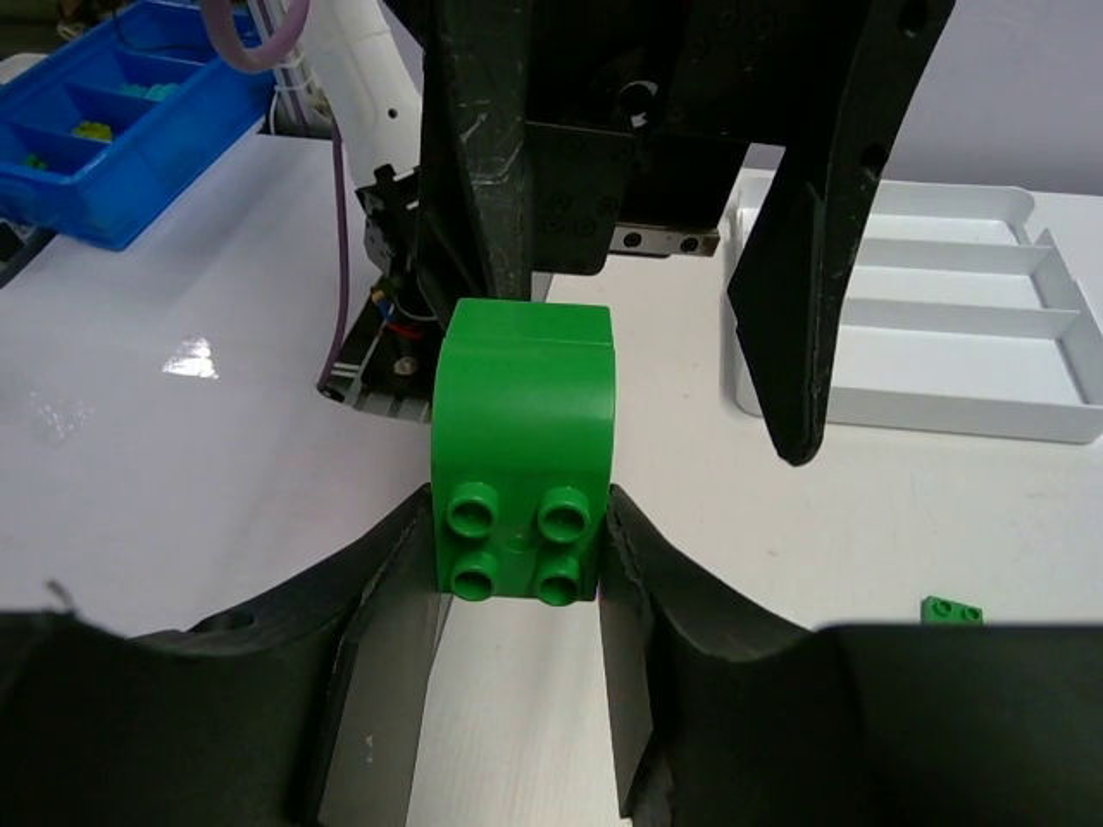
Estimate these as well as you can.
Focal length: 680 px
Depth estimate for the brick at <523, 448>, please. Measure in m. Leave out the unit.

0.117

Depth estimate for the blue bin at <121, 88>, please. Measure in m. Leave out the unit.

0.834

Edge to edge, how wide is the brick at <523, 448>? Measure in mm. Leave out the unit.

31

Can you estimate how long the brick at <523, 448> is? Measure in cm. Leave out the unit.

5.8

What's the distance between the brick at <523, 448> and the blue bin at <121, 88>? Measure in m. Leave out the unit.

0.989

